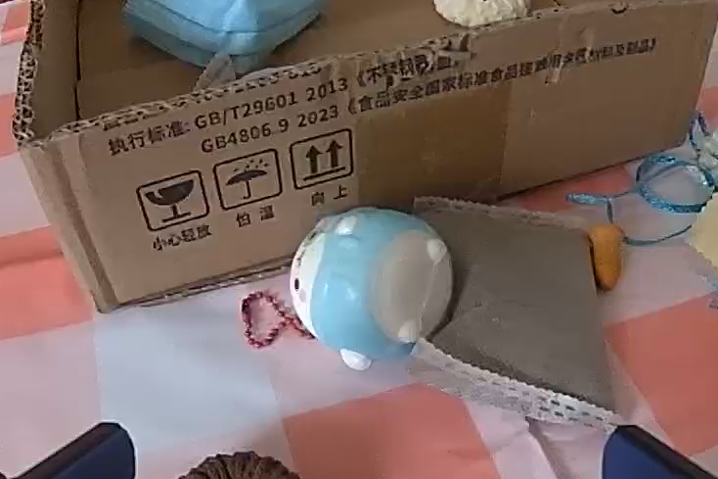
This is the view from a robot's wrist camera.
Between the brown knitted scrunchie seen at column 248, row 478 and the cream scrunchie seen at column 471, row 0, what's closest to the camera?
That would be the brown knitted scrunchie.
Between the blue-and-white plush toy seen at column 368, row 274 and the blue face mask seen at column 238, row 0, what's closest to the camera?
That would be the blue-and-white plush toy.
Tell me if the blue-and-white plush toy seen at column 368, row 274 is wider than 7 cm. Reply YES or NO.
NO
